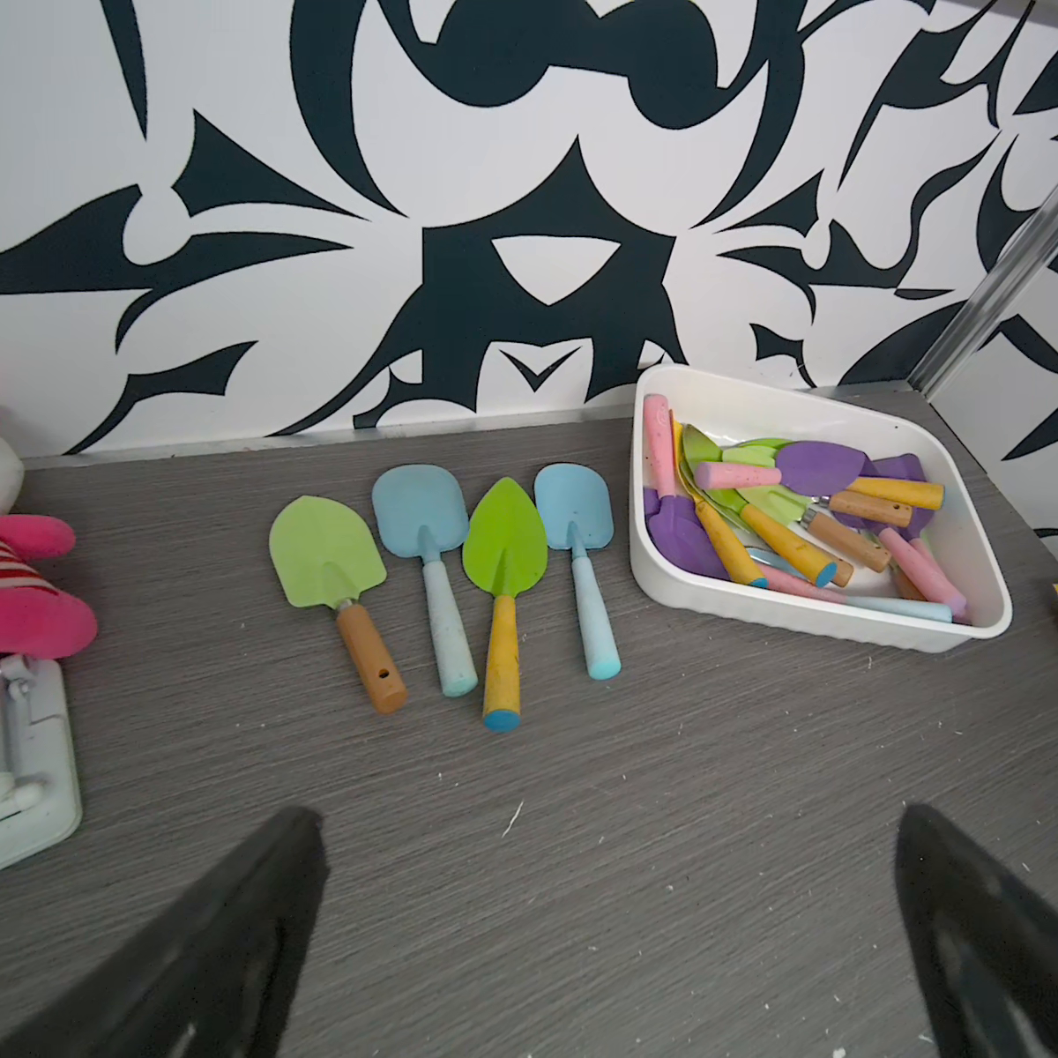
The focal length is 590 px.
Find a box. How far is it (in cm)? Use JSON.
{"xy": [740, 409], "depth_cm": 63.4}
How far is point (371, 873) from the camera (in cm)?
36.4
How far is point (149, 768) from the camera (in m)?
0.366
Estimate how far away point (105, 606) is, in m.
0.413
